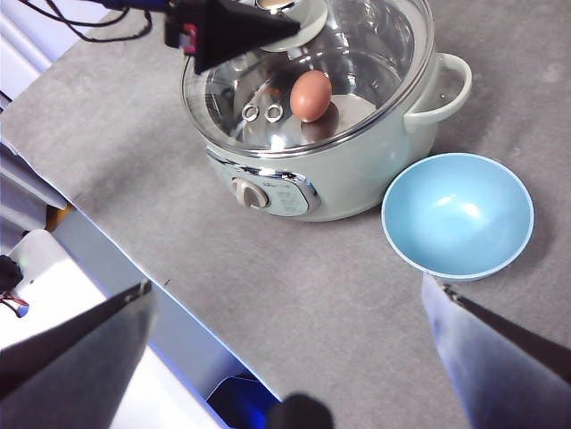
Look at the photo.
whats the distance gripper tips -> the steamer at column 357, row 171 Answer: About 227 millimetres.
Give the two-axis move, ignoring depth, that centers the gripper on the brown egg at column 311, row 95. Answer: Right by 21 millimetres / up by 36 millimetres.
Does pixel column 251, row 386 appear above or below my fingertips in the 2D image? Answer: Below.
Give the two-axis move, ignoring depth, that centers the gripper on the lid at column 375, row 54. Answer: Right by 89 millimetres / up by 75 millimetres.
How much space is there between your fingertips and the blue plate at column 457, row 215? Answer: About 297 millimetres.
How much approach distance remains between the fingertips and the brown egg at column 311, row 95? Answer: About 315 millimetres.
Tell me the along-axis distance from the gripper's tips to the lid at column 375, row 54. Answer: About 350 millimetres.
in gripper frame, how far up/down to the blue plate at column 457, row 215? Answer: Down by 69 millimetres.
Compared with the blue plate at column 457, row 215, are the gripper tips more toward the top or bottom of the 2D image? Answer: Bottom.
